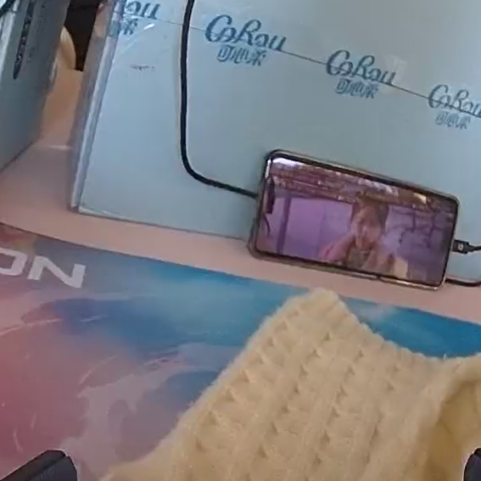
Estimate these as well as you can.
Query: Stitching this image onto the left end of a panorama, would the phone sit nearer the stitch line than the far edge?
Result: Yes.
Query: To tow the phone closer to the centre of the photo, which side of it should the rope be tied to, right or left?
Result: Left.
